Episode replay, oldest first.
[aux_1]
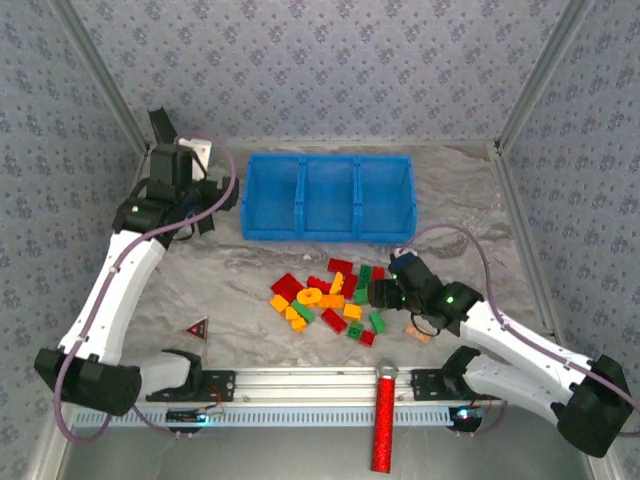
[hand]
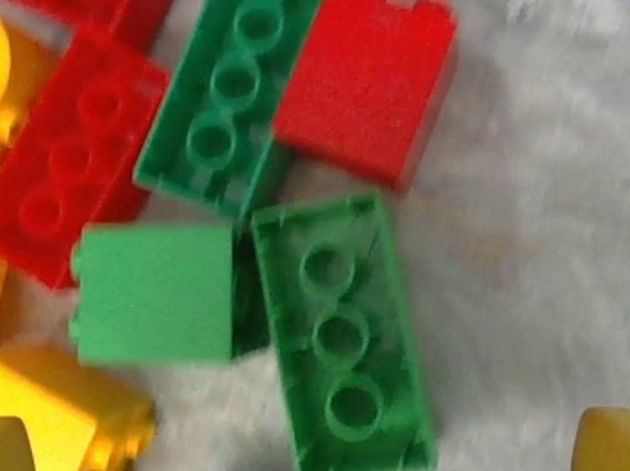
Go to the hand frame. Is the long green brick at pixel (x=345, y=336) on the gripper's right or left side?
right
